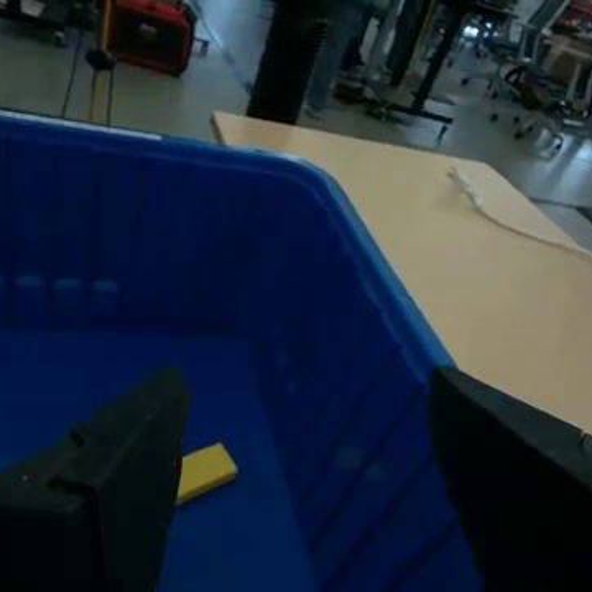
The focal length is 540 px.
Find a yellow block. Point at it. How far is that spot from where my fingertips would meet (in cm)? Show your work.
Where the fingertips would meet: pixel (306, 388), depth ≈ 10.9 cm
Yellow block: pixel (203, 472), depth ≈ 41.5 cm
Forward = object depth − fingertip depth = 41.5 − 10.9 = 30.6 cm
Right of the fingertips ≈ -5.1 cm
Down from the fingertips ≈ 11.8 cm
Distance = √(forward² + right² + down²) = √(30.6² + (-5.1)² + 11.8²) = 33.2 cm
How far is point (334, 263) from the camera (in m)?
0.396
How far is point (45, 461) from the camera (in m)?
0.065
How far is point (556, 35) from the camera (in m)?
4.760
